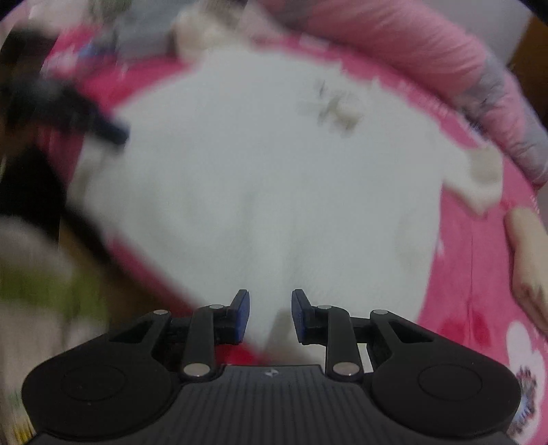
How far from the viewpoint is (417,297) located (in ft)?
0.812

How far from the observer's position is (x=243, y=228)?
0.242 metres

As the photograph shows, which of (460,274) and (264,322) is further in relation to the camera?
(460,274)

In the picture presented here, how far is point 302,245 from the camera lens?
243 millimetres

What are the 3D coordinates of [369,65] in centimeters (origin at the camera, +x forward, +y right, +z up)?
(65.7, 31.1, 54.4)

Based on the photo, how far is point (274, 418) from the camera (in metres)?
0.045

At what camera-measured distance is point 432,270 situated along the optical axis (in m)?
0.274

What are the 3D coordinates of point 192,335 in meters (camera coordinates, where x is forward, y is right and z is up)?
(0.078, -0.027, -0.034)

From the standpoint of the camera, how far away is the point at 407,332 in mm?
76

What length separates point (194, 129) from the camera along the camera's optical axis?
1.009 ft

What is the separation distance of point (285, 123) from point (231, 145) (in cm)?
10.0

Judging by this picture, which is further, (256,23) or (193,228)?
(256,23)

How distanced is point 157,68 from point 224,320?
1.802ft

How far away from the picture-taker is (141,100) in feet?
1.087

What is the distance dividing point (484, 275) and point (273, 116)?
41.6cm

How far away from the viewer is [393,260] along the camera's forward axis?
10.39 inches

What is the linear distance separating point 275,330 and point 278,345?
0.50 inches

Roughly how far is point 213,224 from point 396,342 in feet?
0.663

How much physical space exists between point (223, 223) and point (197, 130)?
5.99 inches

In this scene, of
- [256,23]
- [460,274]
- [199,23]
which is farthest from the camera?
[256,23]

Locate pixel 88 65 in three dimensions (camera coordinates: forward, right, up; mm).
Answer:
(405, -458, 418)

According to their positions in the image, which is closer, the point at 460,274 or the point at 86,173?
the point at 86,173

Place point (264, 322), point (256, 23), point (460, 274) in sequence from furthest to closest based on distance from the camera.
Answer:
point (256, 23) → point (460, 274) → point (264, 322)
